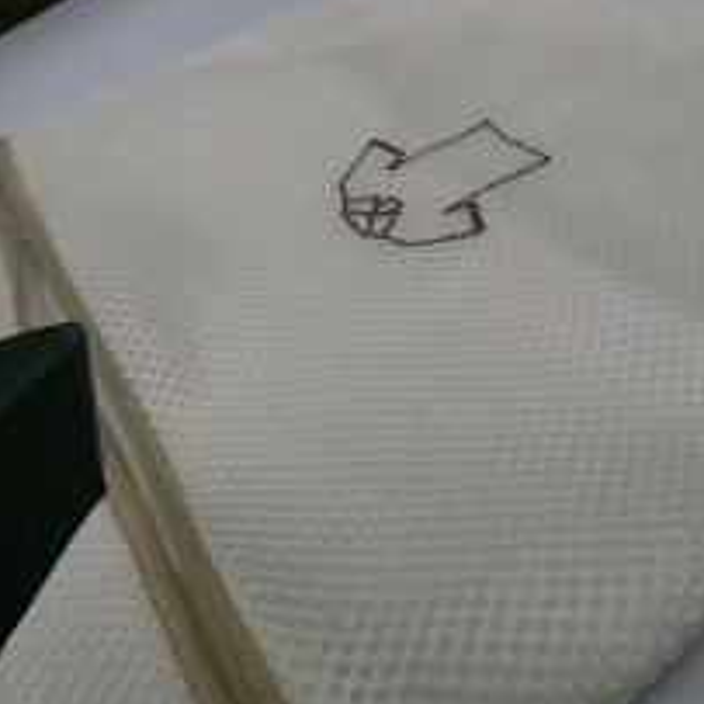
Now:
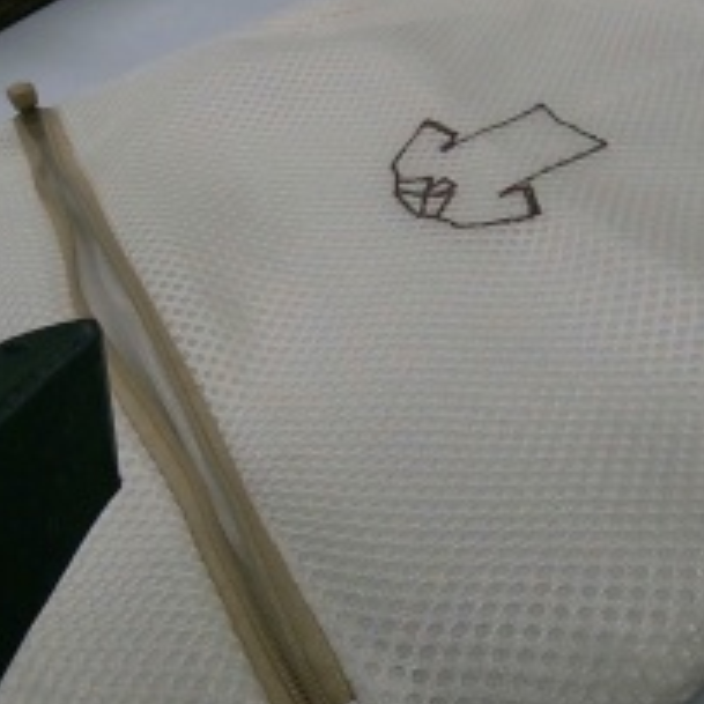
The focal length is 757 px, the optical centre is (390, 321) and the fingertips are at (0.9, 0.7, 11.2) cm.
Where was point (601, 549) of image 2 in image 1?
[539, 561]
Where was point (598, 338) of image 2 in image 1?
[541, 350]
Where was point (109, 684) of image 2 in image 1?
out of view
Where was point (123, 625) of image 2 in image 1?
[63, 657]
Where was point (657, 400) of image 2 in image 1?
[597, 410]
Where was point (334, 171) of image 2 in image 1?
[283, 193]
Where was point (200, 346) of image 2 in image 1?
[147, 372]
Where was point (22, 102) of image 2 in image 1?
out of view
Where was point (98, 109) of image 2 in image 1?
[48, 138]
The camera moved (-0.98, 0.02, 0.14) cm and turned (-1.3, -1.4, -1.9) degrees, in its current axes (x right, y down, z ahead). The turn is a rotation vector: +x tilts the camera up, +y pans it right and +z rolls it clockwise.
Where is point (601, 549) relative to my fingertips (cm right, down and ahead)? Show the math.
Match in image 1: (539, 561)
Lens distortion: small
Corrected for the turn = (539, 561) rotated by (1.3, 1.4, 1.9) degrees = (549, 548)
Disparity in x = 549 - 601 = -52 px
Pixels from centre = 549 - 390 = 159 px
Depth = (focal length * move right - pixels from centre * move ahead) / disparity = (757 * (-0.98) - 159 * 0.14) / (-52) = (-741.86 - 22.26) / (-52) = -764.12 / (-52) = 14.7 cm
Right of the camera = (x - centre x) * depth / focal length = (601 - 390) * 14.7 / 757 = 4.1 cm
Down from the camera = (y - centre y) * depth / focal length = (549 - 321) * 14.7 / 757 = 4.4 cm
Offset = (right, down, depth) - fingertips = (4.1, 4.4, 14.7) - (0.9, 0.7, 11.2) = (3.2, 3.7, 3.5) cm
Would closing now pinch that exact spot? no
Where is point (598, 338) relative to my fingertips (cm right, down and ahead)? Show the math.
Match in image 1: (541, 350)
Lens distortion: small
Corrected for the turn = (541, 350) rotated by (1.3, 1.4, 1.9) degrees = (559, 338)
Disparity in x = 559 - 598 = -39 px
Pixels from centre = 559 - 390 = 169 px
Depth = (focal length * move right - pixels from centre * move ahead) / disparity = (757 * (-0.98) - 169 * 0.14) / (-39) = (-741.86 - 23.66) / (-39) = -765.52 / (-39) = 19.6 cm
Right of the camera = (x - centre x) * depth / focal length = (598 - 390) * 19.6 / 757 = 5.4 cm
Down from the camera = (y - centre y) * depth / focal length = (338 - 321) * 19.6 / 757 = 0.4 cm
Offset = (right, down, depth) - fingertips = (5.4, 0.4, 19.6) - (0.9, 0.7, 11.2) = (4.5, -0.3, 8.4) cm
Would closing now pinch that exact spot? no
